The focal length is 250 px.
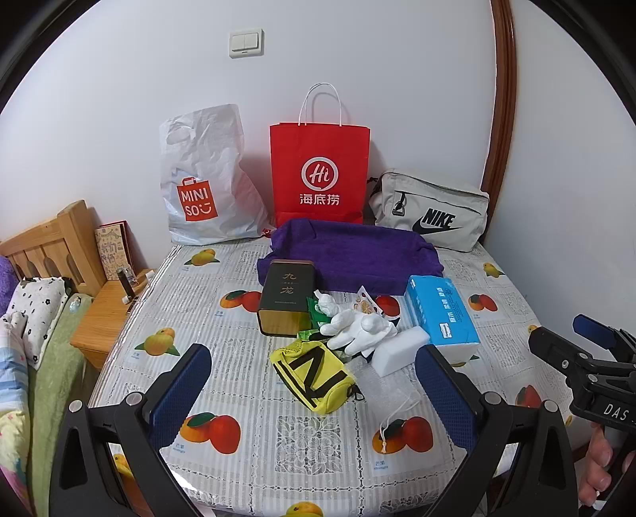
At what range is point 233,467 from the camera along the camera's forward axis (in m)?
0.210

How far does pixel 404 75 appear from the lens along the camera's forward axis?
1.560ft

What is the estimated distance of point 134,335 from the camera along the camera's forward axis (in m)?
0.339

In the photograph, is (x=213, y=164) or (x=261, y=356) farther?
(x=213, y=164)

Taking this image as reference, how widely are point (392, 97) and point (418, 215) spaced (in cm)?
34.8

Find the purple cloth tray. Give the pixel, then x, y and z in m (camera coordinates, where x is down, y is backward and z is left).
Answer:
[350,255], at (-0.048, -0.546, -0.082)

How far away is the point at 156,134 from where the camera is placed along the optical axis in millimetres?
517

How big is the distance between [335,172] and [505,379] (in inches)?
21.69

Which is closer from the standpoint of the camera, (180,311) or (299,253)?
(180,311)

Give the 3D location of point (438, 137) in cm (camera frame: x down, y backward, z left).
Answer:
(-42.6, -59.0, -38.2)

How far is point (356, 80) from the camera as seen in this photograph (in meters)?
0.492

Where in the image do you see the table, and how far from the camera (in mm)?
[505,342], 352 mm

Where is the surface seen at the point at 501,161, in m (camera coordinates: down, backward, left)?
(-0.389, -0.578, -0.633)

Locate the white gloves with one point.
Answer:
(360, 328)

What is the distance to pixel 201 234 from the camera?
537 mm

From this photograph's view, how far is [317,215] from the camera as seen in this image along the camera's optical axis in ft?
1.976

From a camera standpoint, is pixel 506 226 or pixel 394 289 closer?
pixel 394 289

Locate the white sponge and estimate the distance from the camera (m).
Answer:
(400, 350), 0.297 m

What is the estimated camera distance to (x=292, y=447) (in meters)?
0.238

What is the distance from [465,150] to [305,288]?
71.1cm

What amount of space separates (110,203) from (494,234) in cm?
137.4

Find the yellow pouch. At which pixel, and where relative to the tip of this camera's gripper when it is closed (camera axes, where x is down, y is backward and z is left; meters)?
(314, 374), offset (0.088, -0.160, -0.001)
